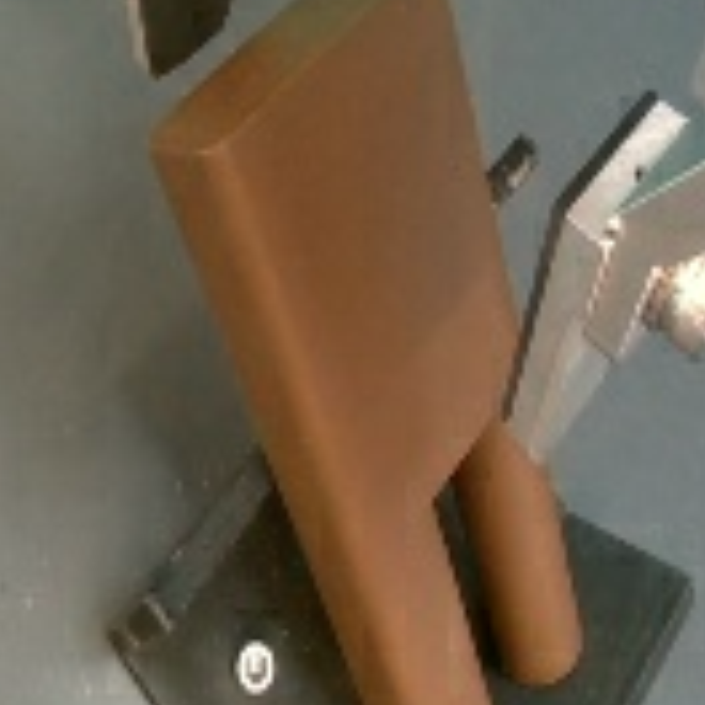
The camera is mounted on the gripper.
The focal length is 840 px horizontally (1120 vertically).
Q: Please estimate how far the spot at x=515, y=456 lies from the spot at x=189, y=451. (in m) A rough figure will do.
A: About 0.09 metres apart.
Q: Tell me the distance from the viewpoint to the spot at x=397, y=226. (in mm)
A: Somewhere near 156 millimetres.
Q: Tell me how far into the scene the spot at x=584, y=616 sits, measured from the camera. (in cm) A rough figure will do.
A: Estimated at 24 centimetres.
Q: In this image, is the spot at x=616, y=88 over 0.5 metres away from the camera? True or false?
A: False
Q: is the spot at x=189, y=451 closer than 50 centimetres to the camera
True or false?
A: True
